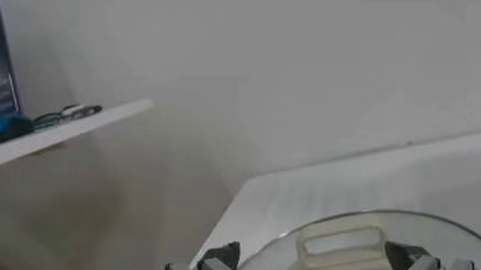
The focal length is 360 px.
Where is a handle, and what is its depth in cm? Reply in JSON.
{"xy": [340, 234], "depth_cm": 36.9}
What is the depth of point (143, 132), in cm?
76.1
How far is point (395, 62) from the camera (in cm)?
65.2
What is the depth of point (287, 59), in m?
0.674
